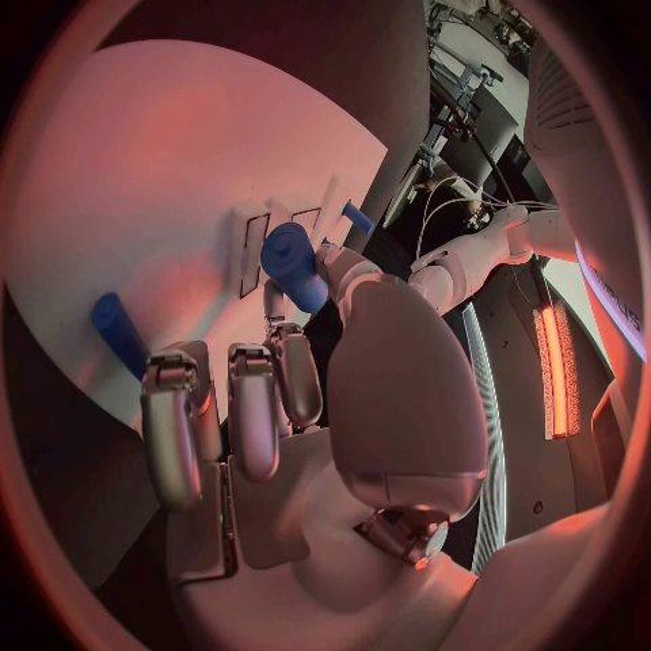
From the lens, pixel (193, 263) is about 0.08 metres away.
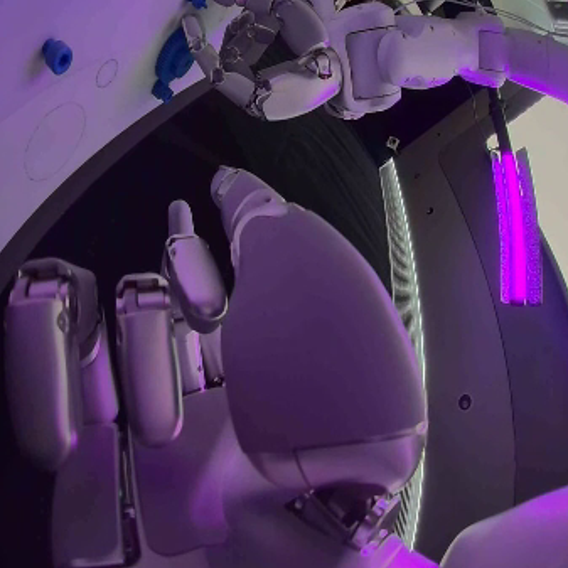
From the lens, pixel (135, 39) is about 0.11 metres away.
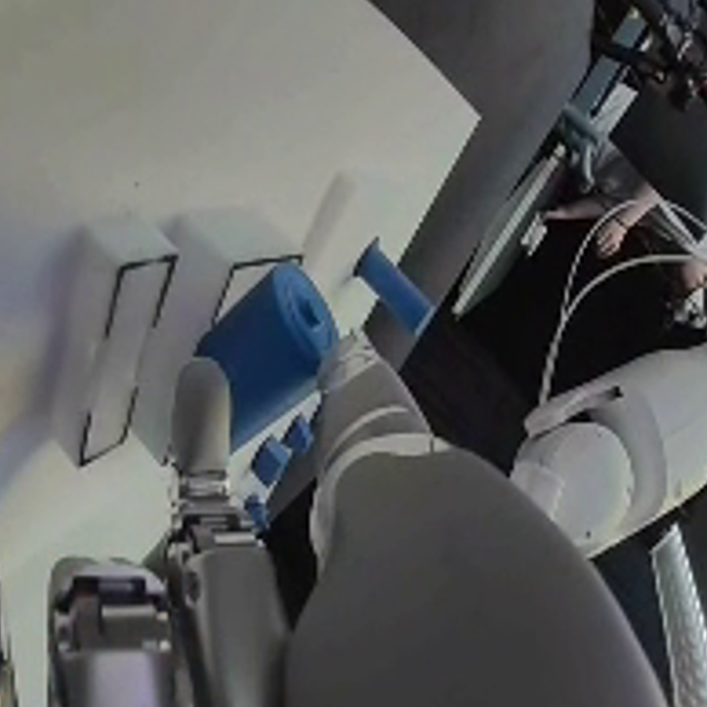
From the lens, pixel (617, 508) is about 0.34 metres away.
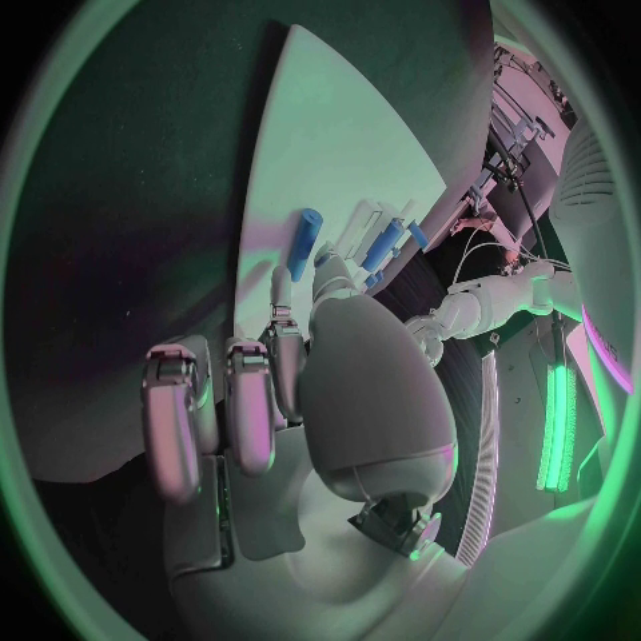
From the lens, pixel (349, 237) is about 0.17 metres away.
